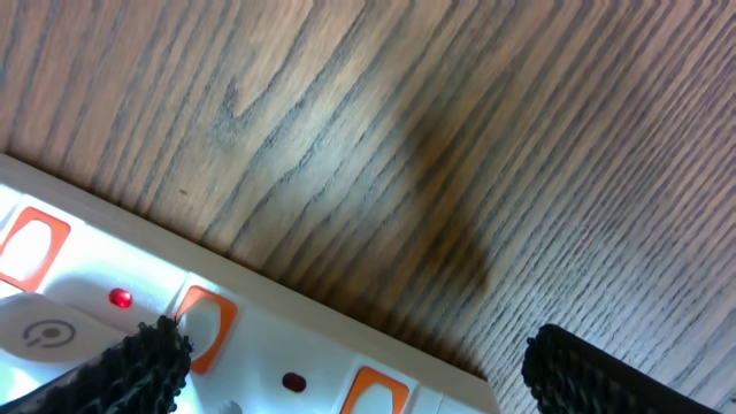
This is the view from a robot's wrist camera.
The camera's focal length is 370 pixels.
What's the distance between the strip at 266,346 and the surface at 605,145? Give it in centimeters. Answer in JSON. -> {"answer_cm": 11.3}
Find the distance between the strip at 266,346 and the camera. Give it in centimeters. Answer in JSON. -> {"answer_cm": 10.5}
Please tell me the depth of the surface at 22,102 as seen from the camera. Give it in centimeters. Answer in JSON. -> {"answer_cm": 12.3}
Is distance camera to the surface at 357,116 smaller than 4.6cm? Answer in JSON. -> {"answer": false}
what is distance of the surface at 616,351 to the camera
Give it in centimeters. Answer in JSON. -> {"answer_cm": 11.8}
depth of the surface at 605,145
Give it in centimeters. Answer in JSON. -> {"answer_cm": 10.8}
